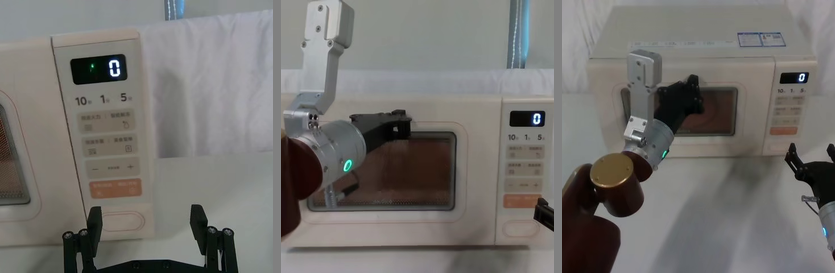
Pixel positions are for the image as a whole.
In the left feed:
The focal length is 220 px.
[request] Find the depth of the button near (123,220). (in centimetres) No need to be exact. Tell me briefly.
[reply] In camera coordinates, the button near (123,220) has a depth of 27 centimetres.
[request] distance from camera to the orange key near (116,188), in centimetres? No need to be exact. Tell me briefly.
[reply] The orange key near (116,188) appears at a camera distance of 25 centimetres.
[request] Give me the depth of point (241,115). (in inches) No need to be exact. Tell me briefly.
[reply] In this image, the depth of point (241,115) is roughly 22 inches.
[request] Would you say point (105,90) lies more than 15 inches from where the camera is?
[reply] no
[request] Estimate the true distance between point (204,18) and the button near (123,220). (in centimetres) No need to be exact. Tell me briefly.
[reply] The distance of point (204,18) from the button near (123,220) is about 47 centimetres.
